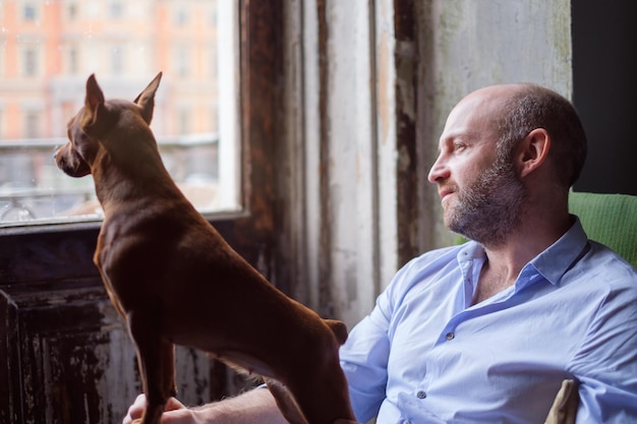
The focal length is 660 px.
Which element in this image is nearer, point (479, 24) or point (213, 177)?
point (479, 24)

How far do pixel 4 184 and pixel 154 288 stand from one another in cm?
123

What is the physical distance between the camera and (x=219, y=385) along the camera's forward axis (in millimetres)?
2006

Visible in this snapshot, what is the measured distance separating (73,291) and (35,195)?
28 cm

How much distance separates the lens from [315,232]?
2057mm

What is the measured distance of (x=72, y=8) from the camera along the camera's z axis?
1.83m

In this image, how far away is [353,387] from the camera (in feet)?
4.48

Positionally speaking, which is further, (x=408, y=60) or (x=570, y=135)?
(x=408, y=60)

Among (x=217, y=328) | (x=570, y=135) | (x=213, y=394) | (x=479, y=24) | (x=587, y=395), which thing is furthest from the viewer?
(x=213, y=394)

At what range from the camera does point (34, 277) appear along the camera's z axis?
170cm

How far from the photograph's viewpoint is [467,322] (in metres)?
1.17

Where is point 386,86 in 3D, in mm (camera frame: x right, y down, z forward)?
(186, -343, 1802)

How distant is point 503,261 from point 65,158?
821mm

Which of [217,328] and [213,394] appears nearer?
[217,328]

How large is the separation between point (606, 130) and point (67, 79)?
1392 millimetres

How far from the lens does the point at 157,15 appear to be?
6.27 feet

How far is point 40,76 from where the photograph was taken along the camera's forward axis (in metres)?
1.78

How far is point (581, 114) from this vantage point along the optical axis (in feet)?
4.97

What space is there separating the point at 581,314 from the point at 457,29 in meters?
0.92

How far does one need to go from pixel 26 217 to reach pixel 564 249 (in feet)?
4.36

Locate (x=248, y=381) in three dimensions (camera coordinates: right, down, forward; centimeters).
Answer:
(-21, 52, 202)

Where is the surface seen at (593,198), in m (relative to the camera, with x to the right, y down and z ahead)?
(0.55, -0.03, 1.32)

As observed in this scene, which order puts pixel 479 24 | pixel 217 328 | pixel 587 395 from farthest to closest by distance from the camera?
1. pixel 479 24
2. pixel 587 395
3. pixel 217 328
